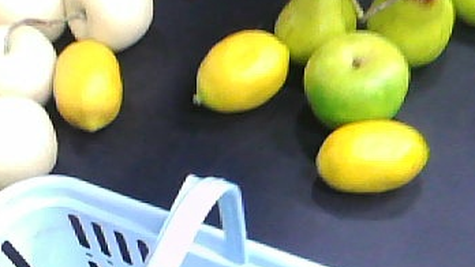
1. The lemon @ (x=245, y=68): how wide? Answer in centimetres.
I'd put it at 7.5 centimetres.
